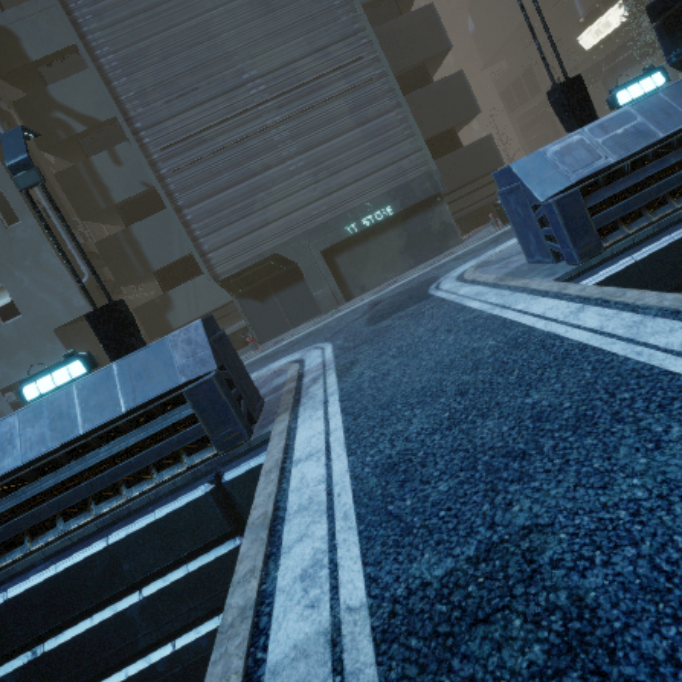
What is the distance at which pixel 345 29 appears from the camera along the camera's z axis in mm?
16626

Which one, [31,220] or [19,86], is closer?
[31,220]

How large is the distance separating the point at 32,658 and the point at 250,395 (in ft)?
15.1

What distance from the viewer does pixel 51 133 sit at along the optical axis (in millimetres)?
19755

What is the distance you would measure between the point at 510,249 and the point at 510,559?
34.9 ft

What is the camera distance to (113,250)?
2060 centimetres

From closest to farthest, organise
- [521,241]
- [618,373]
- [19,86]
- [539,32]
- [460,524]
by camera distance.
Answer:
[460,524], [618,373], [521,241], [19,86], [539,32]

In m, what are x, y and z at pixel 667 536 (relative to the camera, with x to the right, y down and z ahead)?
(1.66, 0.98, 2.40)

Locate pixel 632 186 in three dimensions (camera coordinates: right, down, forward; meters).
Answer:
(5.00, -2.64, 7.65)

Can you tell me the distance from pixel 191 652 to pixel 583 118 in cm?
1190

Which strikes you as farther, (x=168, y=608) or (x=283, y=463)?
(x=168, y=608)

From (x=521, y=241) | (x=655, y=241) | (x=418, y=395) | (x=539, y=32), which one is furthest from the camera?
(x=539, y=32)

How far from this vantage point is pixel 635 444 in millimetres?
3122

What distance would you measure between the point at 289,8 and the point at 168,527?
1685 cm

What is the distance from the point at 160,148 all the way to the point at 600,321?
16.4 meters

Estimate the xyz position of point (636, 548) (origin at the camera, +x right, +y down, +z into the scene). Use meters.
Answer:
(1.52, 1.05, 2.44)

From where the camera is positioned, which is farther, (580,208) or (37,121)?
(37,121)

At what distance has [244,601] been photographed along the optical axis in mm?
3897

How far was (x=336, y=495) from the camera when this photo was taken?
4732 millimetres

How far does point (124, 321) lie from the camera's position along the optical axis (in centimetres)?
988

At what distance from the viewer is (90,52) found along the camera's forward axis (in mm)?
16554

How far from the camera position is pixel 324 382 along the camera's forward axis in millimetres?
9000

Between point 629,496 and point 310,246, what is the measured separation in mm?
16020
